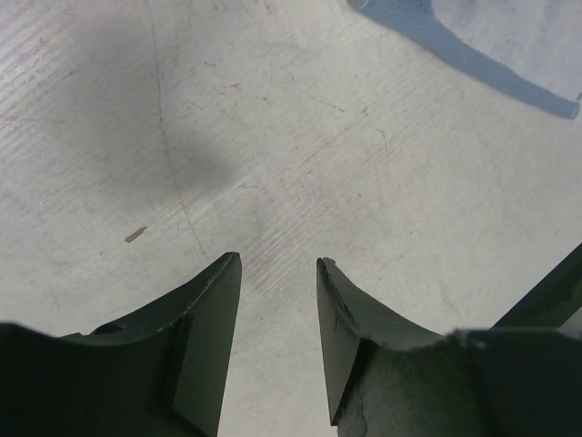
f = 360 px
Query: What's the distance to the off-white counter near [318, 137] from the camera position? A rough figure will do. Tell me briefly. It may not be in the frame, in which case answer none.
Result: The distance between the lens and the off-white counter near [318, 137] is 205 mm.
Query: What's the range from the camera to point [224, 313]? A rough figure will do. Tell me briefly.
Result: The depth of point [224, 313] is 122 mm.
